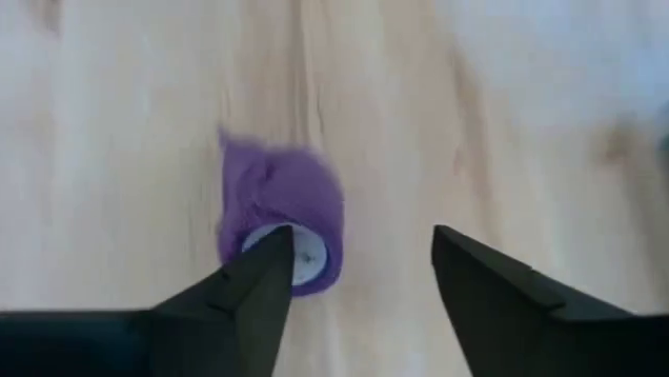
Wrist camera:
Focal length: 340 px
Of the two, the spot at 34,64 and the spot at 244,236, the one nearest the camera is the spot at 244,236.
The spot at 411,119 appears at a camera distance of 20.2 centimeters.
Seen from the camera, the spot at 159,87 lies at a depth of 17.8 centimeters.
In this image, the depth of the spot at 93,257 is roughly 15.9 centimeters.
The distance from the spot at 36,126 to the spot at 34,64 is 3.2 centimeters.
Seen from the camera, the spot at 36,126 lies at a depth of 16.4 centimeters.
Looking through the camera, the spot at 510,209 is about 20.4 centimeters away.
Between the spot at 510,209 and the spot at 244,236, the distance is 16.1 centimeters.
